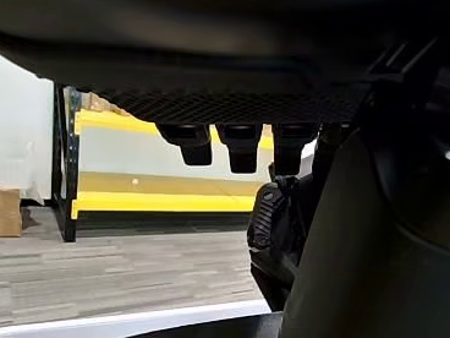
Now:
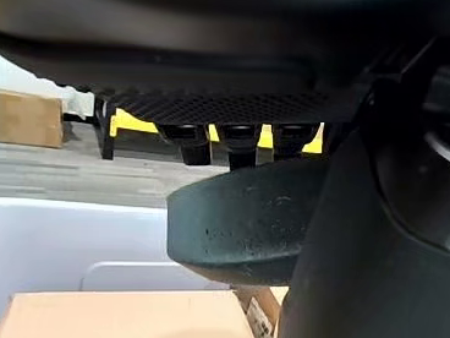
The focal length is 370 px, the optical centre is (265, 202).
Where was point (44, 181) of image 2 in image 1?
[7, 275]
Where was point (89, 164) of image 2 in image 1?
[51, 250]
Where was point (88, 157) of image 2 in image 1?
[49, 242]
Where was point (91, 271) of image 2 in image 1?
out of view
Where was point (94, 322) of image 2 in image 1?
out of view
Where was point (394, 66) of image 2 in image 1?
on the gripper
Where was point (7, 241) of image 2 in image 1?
out of view
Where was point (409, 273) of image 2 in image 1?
on the gripper
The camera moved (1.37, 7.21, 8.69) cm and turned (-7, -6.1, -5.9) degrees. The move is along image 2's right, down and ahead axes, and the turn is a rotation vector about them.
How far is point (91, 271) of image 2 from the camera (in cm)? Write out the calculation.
Same point in image 1: out of view, so can't triangulate
Estimated depth ≈ 51.9 cm
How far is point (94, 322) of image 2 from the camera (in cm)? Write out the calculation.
Same point in image 1: out of view, so can't triangulate
Estimated depth ≈ 42.7 cm
